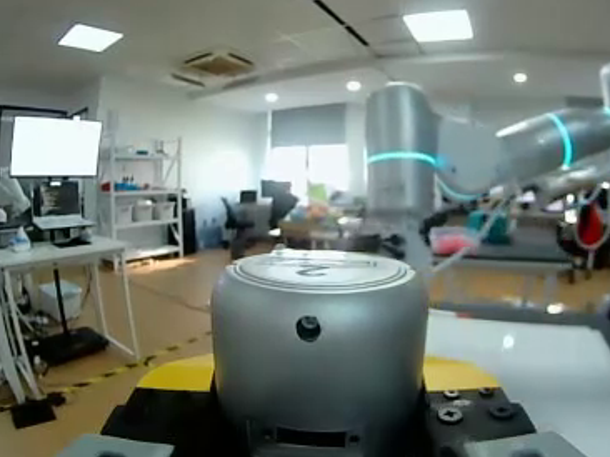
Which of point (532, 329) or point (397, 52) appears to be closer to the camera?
point (532, 329)

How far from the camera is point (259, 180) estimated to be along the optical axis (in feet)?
21.205

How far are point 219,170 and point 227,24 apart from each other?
3.152 metres

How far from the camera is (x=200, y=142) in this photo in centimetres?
550.9

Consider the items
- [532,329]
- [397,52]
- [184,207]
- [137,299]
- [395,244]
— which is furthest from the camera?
[184,207]

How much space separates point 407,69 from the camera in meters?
3.855

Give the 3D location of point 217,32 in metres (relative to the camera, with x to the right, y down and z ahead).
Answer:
(-0.912, -1.957, 3.097)

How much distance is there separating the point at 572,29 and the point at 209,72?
4379mm

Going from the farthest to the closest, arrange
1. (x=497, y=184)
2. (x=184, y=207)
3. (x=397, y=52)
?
(x=184, y=207) > (x=397, y=52) > (x=497, y=184)

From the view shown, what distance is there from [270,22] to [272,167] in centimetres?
316.2

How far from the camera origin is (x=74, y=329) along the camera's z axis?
203.8 centimetres

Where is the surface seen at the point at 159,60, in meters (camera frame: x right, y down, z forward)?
(-1.833, -2.028, 3.743)

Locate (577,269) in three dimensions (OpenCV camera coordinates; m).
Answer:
(3.556, 0.608, 3.616)

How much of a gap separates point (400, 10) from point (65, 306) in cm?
371.4

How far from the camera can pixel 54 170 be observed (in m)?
1.722

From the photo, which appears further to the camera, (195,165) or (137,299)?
(195,165)

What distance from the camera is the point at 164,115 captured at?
4.899 meters

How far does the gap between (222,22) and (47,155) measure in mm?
2107

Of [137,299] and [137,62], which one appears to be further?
[137,62]

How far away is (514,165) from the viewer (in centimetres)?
48.4

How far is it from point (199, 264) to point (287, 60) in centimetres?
288.3

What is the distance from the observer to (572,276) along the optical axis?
3373 millimetres

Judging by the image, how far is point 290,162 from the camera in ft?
19.052
